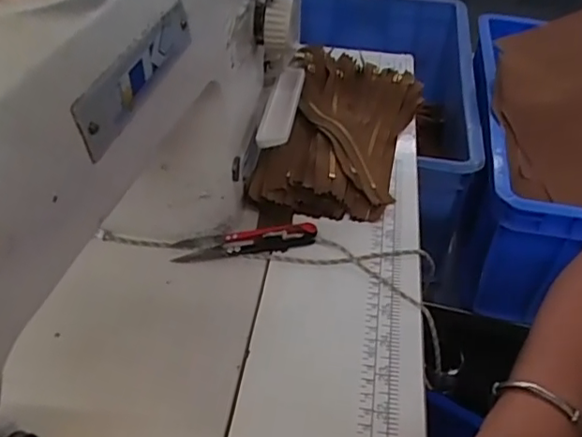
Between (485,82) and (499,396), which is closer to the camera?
(499,396)

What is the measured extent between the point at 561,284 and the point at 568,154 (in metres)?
0.340

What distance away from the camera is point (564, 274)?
0.411 m

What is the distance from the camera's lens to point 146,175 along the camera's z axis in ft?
1.287

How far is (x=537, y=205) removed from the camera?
579 mm

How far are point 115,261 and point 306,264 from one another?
0.137 m

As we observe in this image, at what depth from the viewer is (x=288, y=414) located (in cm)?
32.8

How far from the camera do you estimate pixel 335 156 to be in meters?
0.472

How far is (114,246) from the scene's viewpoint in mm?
425

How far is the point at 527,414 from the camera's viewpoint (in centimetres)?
32.9

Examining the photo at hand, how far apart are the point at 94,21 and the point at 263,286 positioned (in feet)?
0.758

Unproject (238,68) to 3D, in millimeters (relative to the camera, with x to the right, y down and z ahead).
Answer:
(-36, -102, 391)

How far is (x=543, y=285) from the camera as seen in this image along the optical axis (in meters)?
0.652

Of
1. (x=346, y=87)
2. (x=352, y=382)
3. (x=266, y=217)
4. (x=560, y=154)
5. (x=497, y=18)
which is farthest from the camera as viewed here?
(x=497, y=18)

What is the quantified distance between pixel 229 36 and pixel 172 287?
6.82 inches

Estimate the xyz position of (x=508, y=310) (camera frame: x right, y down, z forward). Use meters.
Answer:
(0.269, 0.114, 0.689)

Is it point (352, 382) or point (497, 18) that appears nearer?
point (352, 382)

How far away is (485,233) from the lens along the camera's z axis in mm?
691

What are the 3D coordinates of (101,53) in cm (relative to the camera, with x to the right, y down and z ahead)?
(-7.0, -6.1, 21.6)

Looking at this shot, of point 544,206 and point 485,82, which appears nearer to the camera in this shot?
point 544,206

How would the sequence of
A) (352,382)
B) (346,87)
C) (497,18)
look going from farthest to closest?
(497,18) > (346,87) > (352,382)

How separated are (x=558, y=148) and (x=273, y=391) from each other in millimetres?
511
